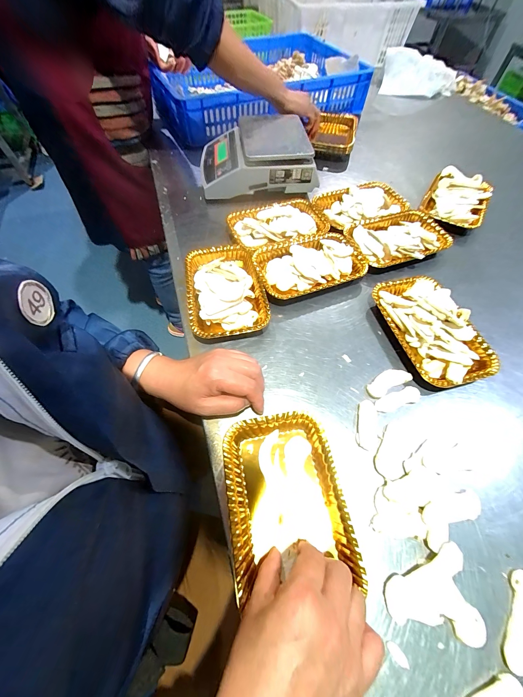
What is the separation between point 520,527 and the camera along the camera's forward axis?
0.289m

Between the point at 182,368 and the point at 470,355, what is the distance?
0.406m

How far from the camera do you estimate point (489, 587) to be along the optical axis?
26.5 centimetres

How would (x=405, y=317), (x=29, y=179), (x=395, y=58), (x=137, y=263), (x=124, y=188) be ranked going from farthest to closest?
(x=29, y=179)
(x=137, y=263)
(x=395, y=58)
(x=124, y=188)
(x=405, y=317)

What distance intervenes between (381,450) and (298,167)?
1.756 feet

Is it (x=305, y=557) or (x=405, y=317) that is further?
(x=405, y=317)

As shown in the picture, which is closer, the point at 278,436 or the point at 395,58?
the point at 278,436

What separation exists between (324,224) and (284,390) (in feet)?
1.163

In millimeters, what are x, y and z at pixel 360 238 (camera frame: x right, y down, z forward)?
(183, -205, 488)

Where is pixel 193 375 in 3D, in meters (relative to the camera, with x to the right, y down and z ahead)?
(-0.079, 0.032, 0.308)

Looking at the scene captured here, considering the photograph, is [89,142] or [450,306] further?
[89,142]

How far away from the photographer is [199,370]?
30.8cm

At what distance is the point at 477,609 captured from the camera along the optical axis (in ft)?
0.834

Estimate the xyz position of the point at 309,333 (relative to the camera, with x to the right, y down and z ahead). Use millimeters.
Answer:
(75, -24, 409)

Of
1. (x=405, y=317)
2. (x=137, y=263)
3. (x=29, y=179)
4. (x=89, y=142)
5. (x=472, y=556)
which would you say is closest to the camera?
(x=472, y=556)

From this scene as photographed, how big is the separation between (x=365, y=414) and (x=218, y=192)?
0.516 meters

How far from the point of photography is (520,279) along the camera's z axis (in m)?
0.500

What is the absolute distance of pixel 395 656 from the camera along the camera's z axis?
238 mm

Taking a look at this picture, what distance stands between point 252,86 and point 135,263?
1163 mm

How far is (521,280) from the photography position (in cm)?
49.7

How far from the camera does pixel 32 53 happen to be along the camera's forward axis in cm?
49.2

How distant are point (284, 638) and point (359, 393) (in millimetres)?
258

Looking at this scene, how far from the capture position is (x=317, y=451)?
0.319 meters
